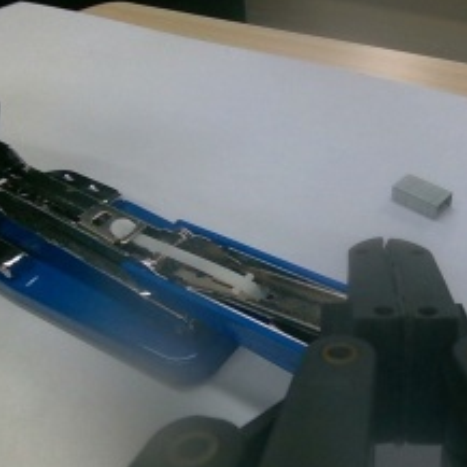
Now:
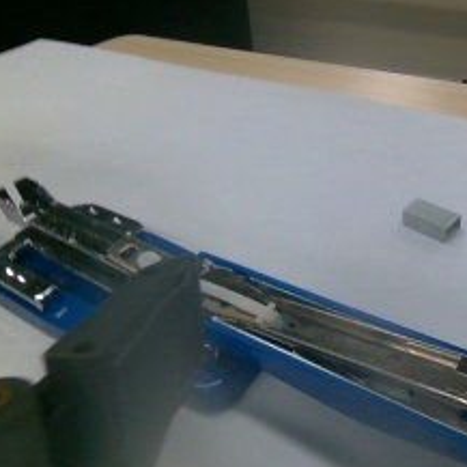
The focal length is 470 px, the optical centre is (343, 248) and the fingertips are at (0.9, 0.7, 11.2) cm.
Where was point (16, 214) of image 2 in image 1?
out of view
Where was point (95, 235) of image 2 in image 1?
[69, 202]
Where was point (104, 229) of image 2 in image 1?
[79, 196]
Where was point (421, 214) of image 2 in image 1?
[411, 190]
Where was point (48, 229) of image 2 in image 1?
[19, 194]
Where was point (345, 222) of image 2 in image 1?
[332, 196]
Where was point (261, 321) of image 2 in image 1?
[238, 292]
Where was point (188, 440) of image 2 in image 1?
[159, 414]
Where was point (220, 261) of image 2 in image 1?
[198, 230]
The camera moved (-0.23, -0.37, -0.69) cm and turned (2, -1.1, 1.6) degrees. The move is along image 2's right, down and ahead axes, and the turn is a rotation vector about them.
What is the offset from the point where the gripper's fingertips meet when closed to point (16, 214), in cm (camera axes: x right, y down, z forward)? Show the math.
Same point in image 1: out of view, so can't triangulate
Estimated depth ≈ 19.0 cm
Right of the camera ≈ -13.4 cm
Down from the camera ≈ -1.4 cm
From the fingertips = (right, down, depth) - fingertips = (-13.4, -1.4, 19.0) - (0.9, 0.7, 11.2) = (-14.3, -2.1, 7.8) cm
Between the fingers? no
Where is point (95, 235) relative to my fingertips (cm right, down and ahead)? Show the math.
Same point in image 1: (69, 202)
Lens distortion: small, but the shift is too small to rely on once the turn is undone
Estimated depth ≈ 17.7 cm
Right of the camera = (x - centre x) · depth / focal length = (95 - 343) · 17.7 / 470 = -9.3 cm
Down from the camera = (y - centre y) · depth / focal length = (235 - 248) · 17.7 / 470 = -0.5 cm
From the fingertips = (right, down, depth) - fingertips = (-9.3, -0.5, 17.7) - (0.9, 0.7, 11.2) = (-10.2, -1.2, 6.5) cm
Between the fingers? no
